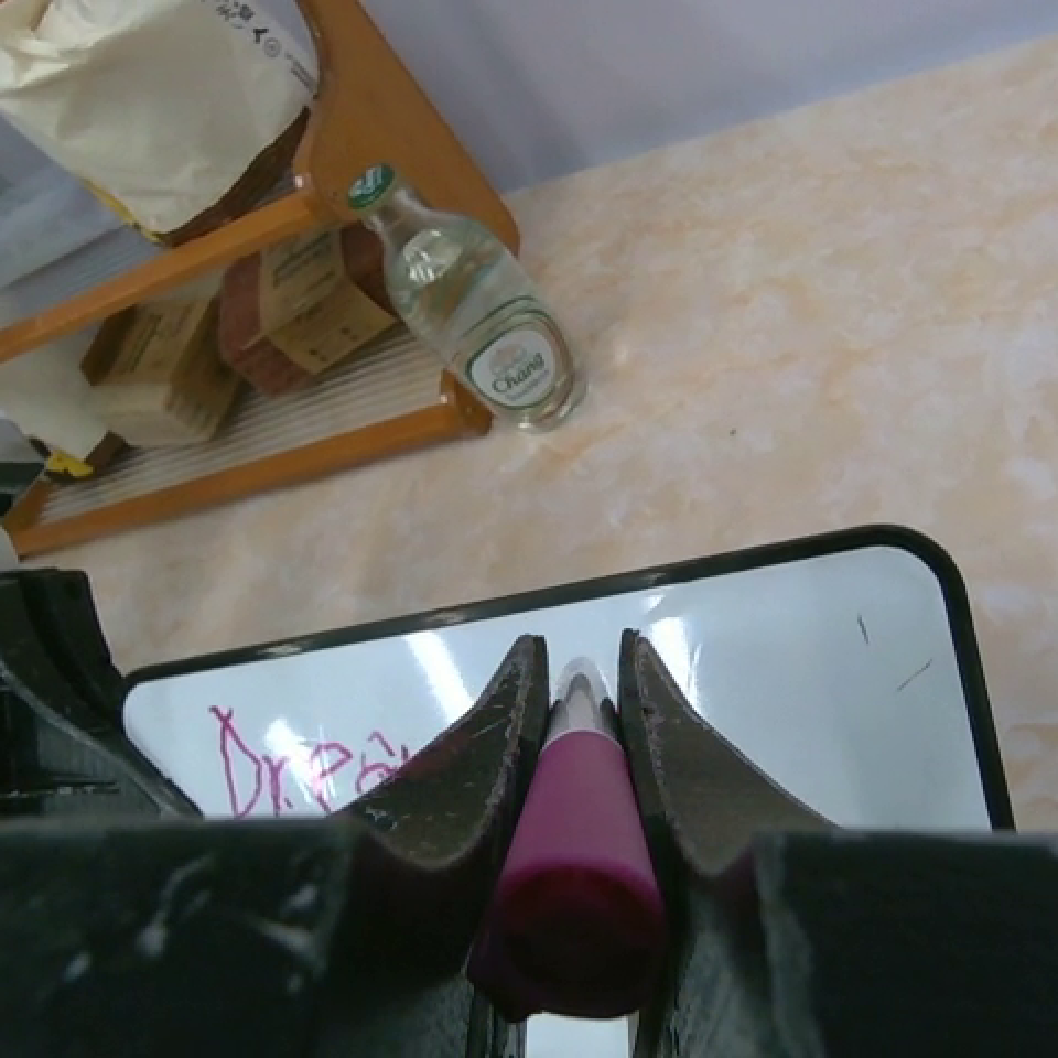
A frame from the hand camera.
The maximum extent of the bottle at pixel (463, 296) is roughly 16 cm.
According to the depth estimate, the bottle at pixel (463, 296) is 43 cm from the camera.
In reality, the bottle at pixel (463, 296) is 6 cm wide.
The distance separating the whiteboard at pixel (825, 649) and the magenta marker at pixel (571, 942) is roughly 17 cm.
